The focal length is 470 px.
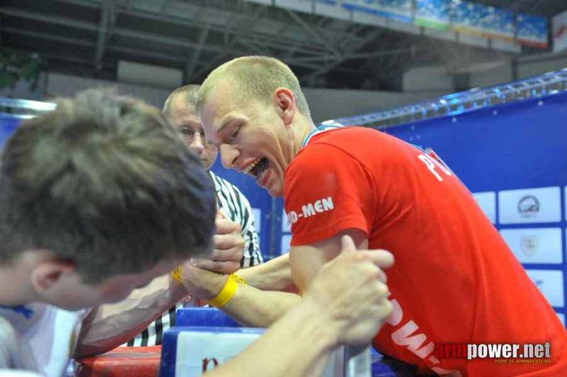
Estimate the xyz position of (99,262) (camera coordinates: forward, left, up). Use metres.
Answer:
(0.64, 0.25, -0.10)

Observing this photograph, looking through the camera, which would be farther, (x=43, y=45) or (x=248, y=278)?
(x=43, y=45)

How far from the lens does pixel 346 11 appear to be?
302 inches

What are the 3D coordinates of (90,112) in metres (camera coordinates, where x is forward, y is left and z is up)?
(0.66, 0.27, 0.11)

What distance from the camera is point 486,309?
1101 millimetres

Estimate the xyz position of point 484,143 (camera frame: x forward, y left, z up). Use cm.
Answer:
(334, -142, 32)

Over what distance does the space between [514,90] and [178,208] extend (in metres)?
3.10

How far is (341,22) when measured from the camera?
9477mm

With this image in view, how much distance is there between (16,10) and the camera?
8.74m

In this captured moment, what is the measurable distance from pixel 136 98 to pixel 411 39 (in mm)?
10768

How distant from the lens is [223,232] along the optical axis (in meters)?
1.25

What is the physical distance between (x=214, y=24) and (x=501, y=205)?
25.1 ft

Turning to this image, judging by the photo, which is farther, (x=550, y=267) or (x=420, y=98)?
(x=420, y=98)

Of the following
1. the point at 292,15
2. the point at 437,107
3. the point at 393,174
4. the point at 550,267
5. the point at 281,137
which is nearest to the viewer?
the point at 393,174

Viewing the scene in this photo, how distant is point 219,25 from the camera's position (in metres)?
9.52

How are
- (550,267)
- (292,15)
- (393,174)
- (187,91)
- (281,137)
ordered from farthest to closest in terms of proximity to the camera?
(292,15) → (550,267) → (187,91) → (281,137) → (393,174)

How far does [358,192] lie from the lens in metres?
1.06

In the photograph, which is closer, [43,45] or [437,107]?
[437,107]

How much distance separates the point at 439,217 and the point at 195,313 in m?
0.65

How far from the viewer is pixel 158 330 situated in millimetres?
2174

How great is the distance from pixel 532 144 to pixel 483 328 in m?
2.38

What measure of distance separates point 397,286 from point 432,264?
0.32 ft

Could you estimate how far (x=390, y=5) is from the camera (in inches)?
286
